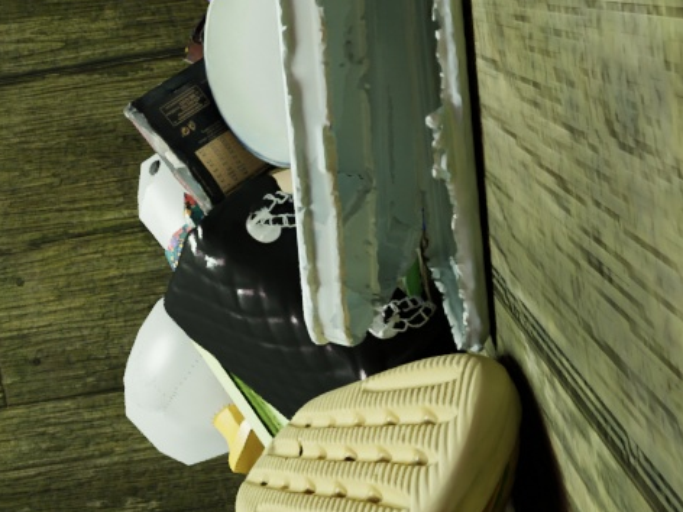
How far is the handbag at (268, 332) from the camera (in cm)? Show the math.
Edge pixels: (239, 186), (454, 352)
Actual size ≈ 14.6 cm
Size in pixels = √((454 − 239)² + (352 − 186)²) = 272 px
Focal length ≈ 1330 px
Depth = focal length × actual size ÷ size in pixels = 1330 × 14.6 ÷ 272 = 71.4 cm
